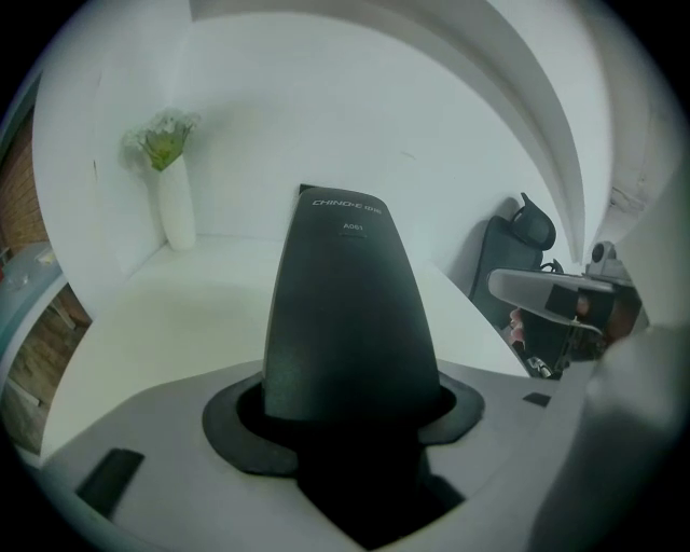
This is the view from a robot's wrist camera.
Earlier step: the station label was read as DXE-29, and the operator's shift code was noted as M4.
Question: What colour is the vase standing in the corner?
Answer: White

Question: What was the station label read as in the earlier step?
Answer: The station label was read as DXE-29.

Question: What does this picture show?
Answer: A fisheye view shows a dark, tapered device with light lettering in front of a pale tabletop, with a vase of flowers on the left and an office chair on the right.

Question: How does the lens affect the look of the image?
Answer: The wide-angle lens bends straight lines and leaves the corners dark.

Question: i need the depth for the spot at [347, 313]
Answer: around 80 mm

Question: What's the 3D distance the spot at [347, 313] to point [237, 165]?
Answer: around 395 mm

